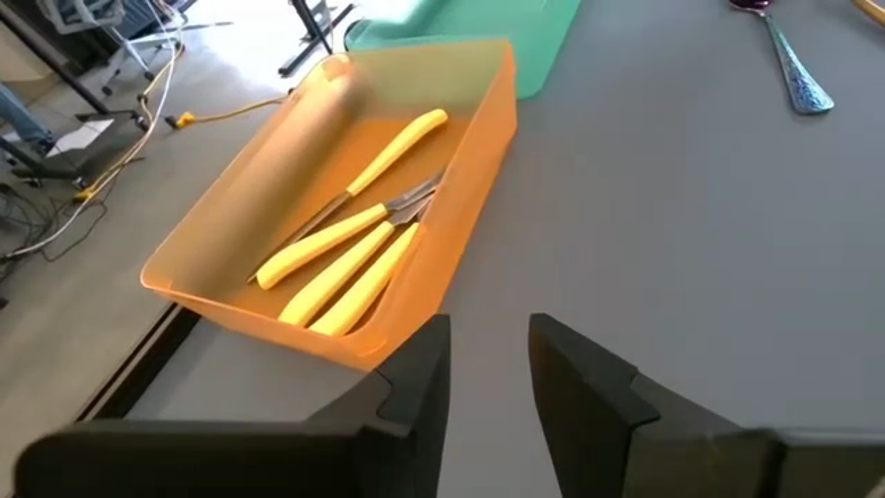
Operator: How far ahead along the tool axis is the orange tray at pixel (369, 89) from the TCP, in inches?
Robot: 13.9 in
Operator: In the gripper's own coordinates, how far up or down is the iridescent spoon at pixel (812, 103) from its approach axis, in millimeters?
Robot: Up 49 mm
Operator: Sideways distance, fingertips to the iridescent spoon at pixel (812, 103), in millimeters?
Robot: Right 229 mm
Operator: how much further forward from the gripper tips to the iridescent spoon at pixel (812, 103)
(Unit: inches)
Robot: 8.3 in
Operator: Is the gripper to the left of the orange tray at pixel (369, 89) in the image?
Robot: No
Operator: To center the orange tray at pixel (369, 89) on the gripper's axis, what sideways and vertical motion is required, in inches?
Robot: Left 3.3 in and up 2.3 in
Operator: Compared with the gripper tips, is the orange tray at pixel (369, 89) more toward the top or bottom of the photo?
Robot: Top
